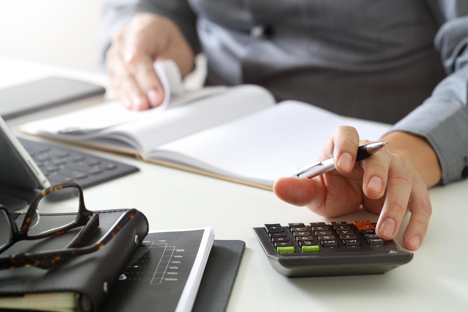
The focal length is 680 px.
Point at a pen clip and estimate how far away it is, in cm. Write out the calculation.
Pixel: (306, 168)
Endpoints: (292, 174), (321, 161)
Size in the image = √((321 - 292)² + (174 - 161)²) = 32 px
Actual size ≈ 2.6 cm
Distance from the camera = focal length · actual size / size in the image = 680 · 2.6 / 32 = 55.2 cm
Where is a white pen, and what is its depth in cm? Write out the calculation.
Pixel: (329, 162)
Endpoints: (292, 175), (387, 142)
Size in the image = √((387 - 292)² + (175 - 142)²) = 101 px
Actual size ≈ 8.2 cm
Distance from the camera = focal length · actual size / size in the image = 680 · 8.2 / 101 = 55.2 cm
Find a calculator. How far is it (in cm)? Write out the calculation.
Pixel: (328, 249)
Endpoints: (261, 245), (411, 255)
Size in the image = √((411 - 261)² + (255 - 245)²) = 150 px
Actual size ≈ 11.1 cm
Distance from the camera = focal length · actual size / size in the image = 680 · 11.1 / 150 = 50.3 cm
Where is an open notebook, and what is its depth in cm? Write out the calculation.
Pixel: (210, 132)
Endpoints: (22, 129), (385, 132)
Size in the image = √((385 - 22)² + (132 - 129)²) = 363 px
Actual size ≈ 40.4 cm
Distance from the camera = focal length · actual size / size in the image = 680 · 40.4 / 363 = 75.7 cm
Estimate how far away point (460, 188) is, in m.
0.64
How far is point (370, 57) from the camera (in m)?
0.95
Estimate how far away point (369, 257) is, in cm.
48.3
